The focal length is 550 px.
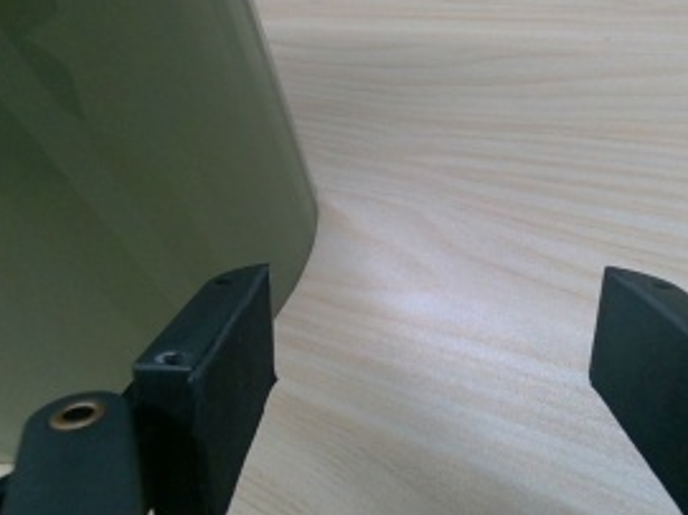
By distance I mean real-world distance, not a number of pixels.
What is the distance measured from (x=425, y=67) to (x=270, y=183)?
135 mm

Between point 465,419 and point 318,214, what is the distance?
103mm

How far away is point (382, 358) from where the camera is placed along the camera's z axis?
161 mm

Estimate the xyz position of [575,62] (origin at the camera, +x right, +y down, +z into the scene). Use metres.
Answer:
(0.100, -0.085, 0.232)

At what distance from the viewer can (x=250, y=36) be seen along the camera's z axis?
0.468ft

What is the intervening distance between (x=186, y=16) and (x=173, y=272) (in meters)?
0.06

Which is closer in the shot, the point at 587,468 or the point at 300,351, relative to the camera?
the point at 587,468

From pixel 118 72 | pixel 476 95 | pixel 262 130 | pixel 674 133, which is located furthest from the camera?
pixel 476 95

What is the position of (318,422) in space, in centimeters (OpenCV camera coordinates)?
(-0.7, 4.6, 15.4)

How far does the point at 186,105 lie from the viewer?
12.8 cm

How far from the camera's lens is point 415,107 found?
0.802ft

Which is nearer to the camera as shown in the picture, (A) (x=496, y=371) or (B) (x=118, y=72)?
(B) (x=118, y=72)

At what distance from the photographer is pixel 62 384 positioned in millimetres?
131

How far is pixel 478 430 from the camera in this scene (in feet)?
0.45

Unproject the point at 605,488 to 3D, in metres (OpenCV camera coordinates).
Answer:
(0.059, 0.052, 0.120)

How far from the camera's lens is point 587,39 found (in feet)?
0.79

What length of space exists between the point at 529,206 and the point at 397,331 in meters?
0.06

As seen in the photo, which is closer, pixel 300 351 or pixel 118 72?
pixel 118 72

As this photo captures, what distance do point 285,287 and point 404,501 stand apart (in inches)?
3.18

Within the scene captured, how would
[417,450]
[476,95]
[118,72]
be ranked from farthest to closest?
[476,95]
[417,450]
[118,72]

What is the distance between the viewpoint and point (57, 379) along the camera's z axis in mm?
136

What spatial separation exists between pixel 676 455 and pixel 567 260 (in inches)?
3.80

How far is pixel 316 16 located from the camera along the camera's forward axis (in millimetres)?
346
